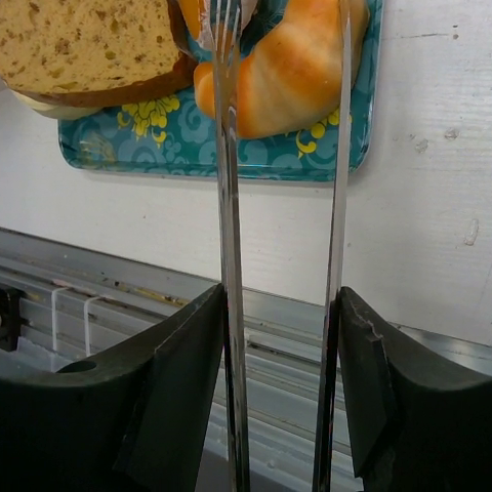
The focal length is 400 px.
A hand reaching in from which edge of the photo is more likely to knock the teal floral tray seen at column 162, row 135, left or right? left
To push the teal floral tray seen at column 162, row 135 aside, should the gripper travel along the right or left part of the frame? left
